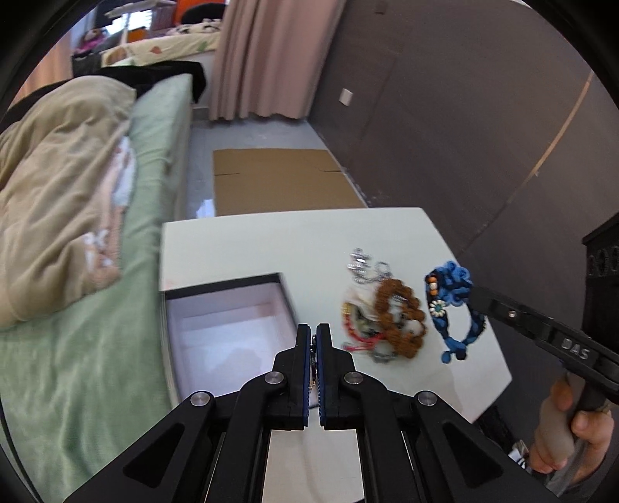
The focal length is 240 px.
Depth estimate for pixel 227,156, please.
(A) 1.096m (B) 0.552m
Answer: A
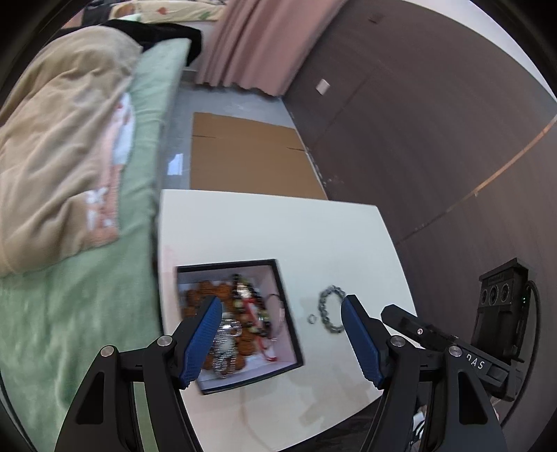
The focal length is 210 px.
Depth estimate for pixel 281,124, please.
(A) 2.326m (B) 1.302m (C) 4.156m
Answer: B
